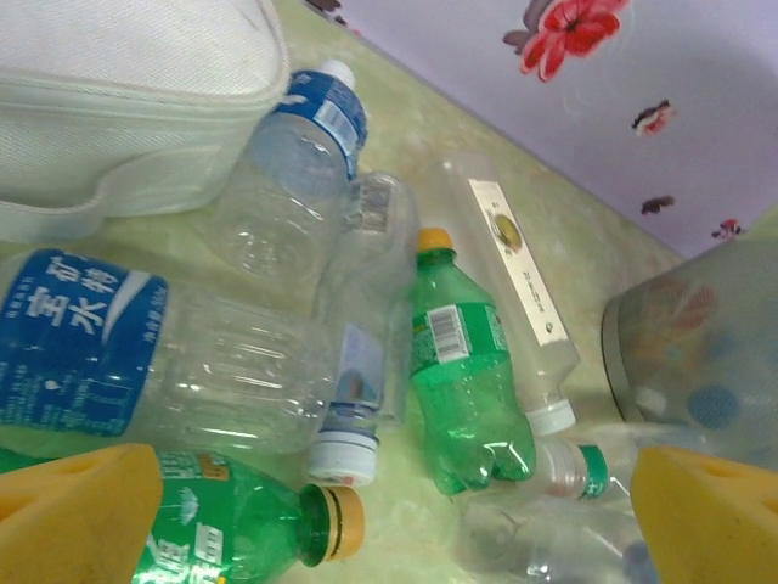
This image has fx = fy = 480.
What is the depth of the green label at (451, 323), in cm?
27.6
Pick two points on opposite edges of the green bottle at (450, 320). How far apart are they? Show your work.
True size ≈ 15.7 cm
Opposite edges: (430, 229), (487, 484)
Apparent size = √((487 − 430)² + (484 − 229)²) = 261 px
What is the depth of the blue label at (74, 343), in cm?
16.4
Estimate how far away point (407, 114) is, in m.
0.42
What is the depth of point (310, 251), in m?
0.25
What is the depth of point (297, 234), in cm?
23.6
